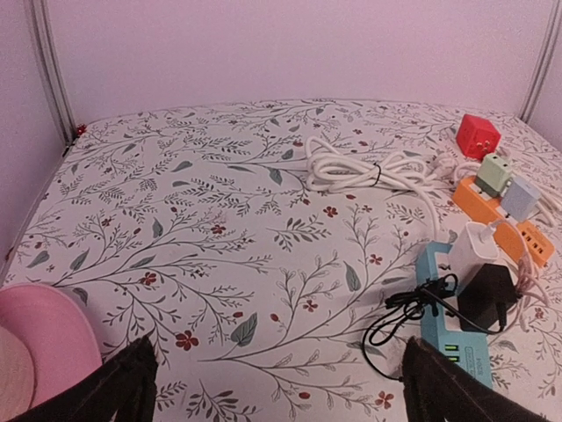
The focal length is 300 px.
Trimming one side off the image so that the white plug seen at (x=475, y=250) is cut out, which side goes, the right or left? right
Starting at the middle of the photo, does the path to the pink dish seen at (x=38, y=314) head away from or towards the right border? away from
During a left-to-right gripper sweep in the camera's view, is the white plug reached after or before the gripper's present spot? after
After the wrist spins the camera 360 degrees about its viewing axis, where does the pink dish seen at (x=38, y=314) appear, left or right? left
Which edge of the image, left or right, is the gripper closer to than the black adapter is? left
